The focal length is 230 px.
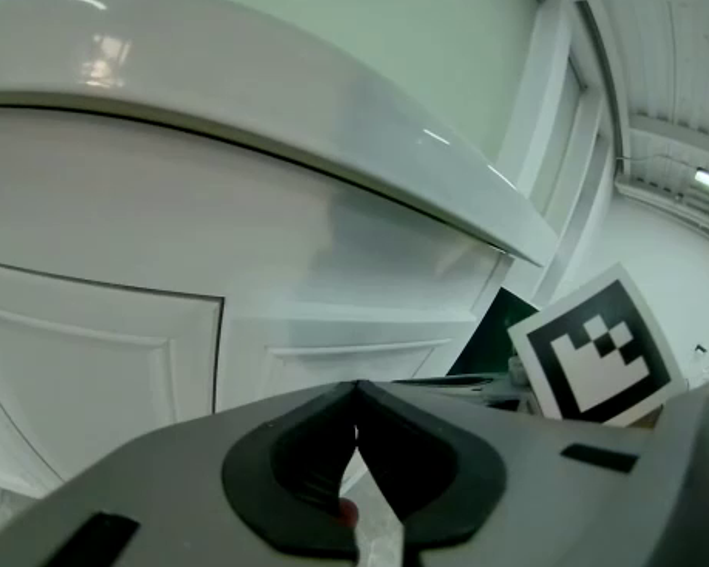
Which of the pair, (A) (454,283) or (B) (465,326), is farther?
(B) (465,326)

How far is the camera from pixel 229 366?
15.7cm

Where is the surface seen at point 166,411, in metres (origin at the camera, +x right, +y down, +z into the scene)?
(-0.158, 0.109, 0.150)

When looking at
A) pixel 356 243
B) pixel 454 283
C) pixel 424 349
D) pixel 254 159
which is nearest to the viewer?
pixel 254 159

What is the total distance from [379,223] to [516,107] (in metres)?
1.43

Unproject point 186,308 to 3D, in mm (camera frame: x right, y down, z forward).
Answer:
(-103, 16, 124)

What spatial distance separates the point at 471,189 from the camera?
0.433 feet

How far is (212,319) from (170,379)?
6.7 centimetres

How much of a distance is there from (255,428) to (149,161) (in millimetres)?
124

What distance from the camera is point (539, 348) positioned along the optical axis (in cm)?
8.8

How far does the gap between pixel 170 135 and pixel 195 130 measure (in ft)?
0.04

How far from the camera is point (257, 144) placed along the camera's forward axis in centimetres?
9.0

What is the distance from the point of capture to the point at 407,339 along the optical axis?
0.23m

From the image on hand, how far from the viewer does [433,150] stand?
0.350 feet

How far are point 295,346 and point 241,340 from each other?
0.135 ft

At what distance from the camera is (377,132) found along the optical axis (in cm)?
9.0

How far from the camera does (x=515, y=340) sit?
97 mm

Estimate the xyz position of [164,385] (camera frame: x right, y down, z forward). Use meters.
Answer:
(-0.143, 0.078, 0.139)

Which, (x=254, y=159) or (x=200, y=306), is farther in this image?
(x=200, y=306)

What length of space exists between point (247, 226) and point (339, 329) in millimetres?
102

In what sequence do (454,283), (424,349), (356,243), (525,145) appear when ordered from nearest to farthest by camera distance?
(356,243), (454,283), (424,349), (525,145)

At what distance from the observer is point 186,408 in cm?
15.8

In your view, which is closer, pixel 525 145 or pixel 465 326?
pixel 465 326
